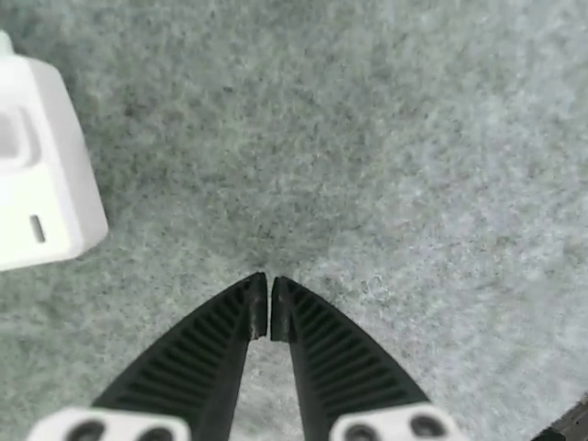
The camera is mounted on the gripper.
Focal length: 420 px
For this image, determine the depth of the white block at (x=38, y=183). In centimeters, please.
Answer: 11.6
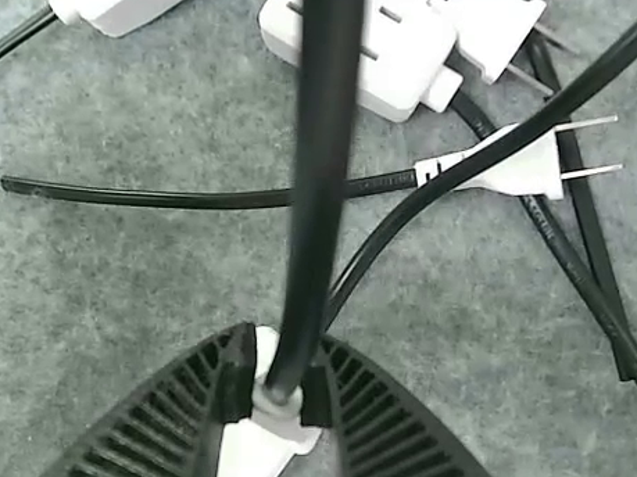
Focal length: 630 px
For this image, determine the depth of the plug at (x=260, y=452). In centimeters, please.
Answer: 16.2
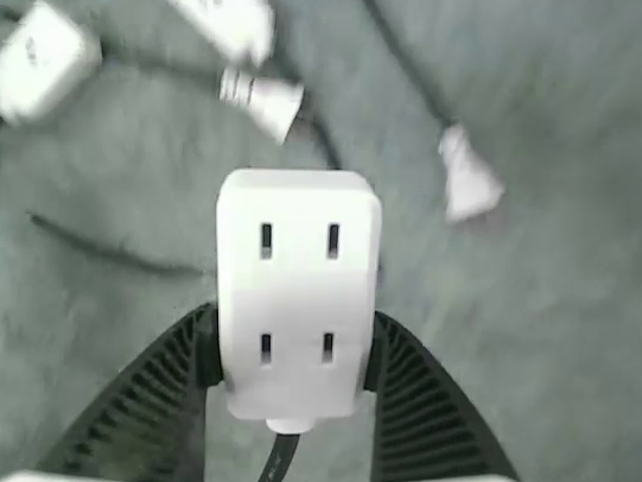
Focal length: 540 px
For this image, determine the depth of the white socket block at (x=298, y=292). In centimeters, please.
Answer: 11.0
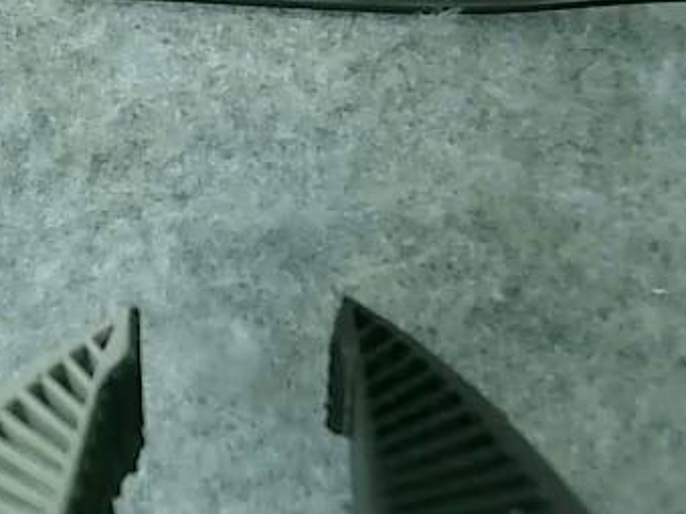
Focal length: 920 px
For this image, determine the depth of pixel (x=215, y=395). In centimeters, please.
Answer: 14.1
